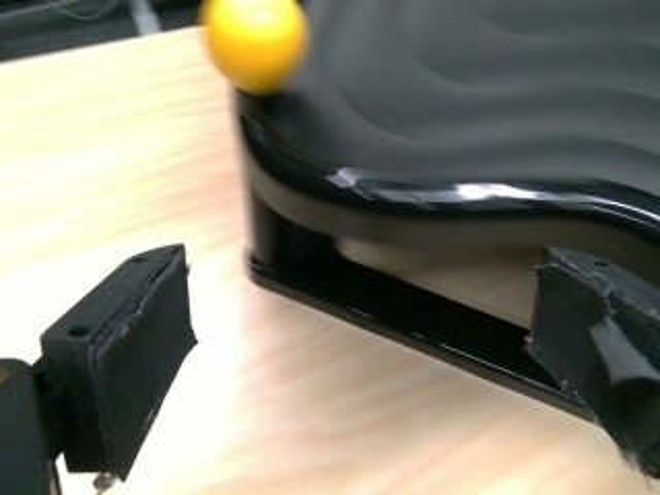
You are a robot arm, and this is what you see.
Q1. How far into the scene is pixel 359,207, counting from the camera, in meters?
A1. 0.139 m

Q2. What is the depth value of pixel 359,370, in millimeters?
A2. 216 mm

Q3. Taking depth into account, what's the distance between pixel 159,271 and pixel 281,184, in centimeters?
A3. 7.0 cm

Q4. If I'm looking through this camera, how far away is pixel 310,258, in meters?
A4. 0.237 m

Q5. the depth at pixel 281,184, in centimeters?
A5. 14.7 cm

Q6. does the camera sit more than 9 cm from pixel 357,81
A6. yes

